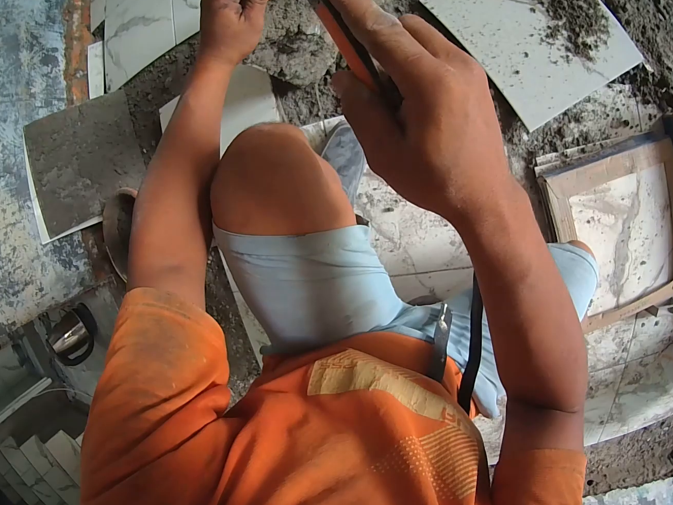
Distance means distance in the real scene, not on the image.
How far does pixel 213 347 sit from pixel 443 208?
0.235 meters

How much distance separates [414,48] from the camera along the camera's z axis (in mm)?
125

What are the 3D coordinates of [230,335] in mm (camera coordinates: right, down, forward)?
(-381, 294, 1066)

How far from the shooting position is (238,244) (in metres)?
0.289

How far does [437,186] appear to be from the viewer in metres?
0.163

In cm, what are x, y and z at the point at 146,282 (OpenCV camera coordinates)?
(-18.3, 2.9, 26.5)

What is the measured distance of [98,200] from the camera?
0.827 meters

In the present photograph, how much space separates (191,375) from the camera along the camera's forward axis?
0.231 meters

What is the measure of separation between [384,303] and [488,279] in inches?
10.25

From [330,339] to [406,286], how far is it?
1.336ft

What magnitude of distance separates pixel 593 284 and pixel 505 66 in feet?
1.577

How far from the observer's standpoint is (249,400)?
296mm

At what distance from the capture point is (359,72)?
0.161 meters

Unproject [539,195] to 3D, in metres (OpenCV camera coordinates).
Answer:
(0.454, -0.128, 0.599)

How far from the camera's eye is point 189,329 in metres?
0.254

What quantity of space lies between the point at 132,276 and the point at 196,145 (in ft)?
0.499

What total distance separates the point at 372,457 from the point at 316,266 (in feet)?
0.613

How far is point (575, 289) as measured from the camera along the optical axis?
439 mm
